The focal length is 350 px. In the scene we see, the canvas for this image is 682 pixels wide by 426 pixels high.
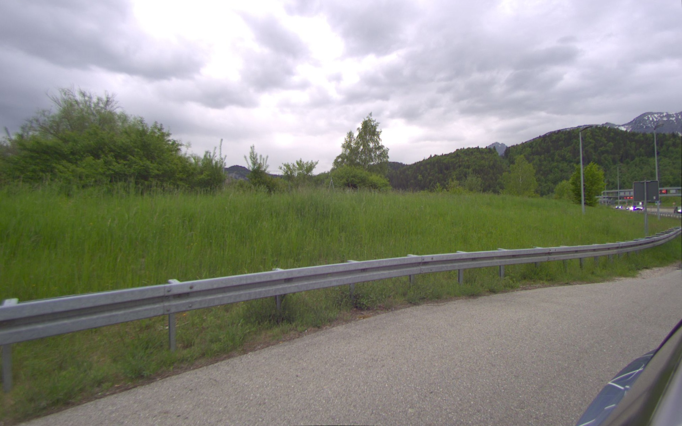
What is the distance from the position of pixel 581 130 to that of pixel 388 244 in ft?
72.1

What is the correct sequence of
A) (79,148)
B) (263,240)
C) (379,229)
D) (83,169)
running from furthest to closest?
(79,148) > (83,169) > (379,229) > (263,240)

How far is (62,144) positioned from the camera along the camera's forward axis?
1111 cm

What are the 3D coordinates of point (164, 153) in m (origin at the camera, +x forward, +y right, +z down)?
(12.12, -5.91, -1.83)

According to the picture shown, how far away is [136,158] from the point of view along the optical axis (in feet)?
38.1

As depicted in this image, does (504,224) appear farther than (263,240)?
Yes

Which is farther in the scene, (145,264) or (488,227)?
(488,227)

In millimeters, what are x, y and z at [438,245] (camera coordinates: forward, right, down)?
(9520, 2755, 954)

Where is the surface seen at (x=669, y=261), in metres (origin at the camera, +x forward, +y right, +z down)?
(11.48, 10.82, 1.65)

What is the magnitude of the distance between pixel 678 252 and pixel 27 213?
19.5 m

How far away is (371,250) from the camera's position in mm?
8640

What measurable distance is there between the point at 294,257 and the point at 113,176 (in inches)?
332

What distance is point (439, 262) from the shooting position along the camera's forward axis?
20.5ft

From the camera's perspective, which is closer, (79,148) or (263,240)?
(263,240)

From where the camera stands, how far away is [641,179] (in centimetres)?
1796

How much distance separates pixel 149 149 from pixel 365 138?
33047 millimetres

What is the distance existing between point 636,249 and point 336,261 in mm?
9521

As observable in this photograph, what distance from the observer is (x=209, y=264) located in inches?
257

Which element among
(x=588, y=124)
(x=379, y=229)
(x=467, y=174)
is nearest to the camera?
(x=379, y=229)

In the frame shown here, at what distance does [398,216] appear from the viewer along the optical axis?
10.5 m

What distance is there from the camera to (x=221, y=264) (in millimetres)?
6547

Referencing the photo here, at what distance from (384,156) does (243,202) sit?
36.5 metres

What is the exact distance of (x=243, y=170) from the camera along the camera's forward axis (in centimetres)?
1608
